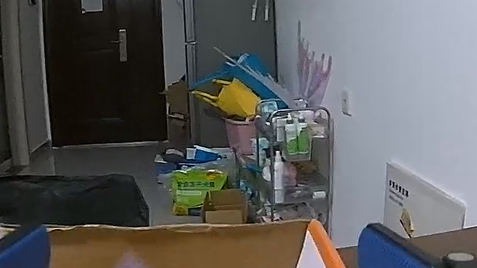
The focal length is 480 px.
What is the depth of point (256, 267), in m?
0.339
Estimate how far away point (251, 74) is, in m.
2.358
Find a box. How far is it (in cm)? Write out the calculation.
Pixel: (223, 205)
Edge pixels: (202, 206), (247, 206)
Apparent size = 247 - 202 = 45 px
Physical size ≈ 20.6 cm
Depth = focal length · physical size / apparent size = 480 · 20.6 / 45 = 219.7 cm
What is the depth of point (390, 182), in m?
1.299
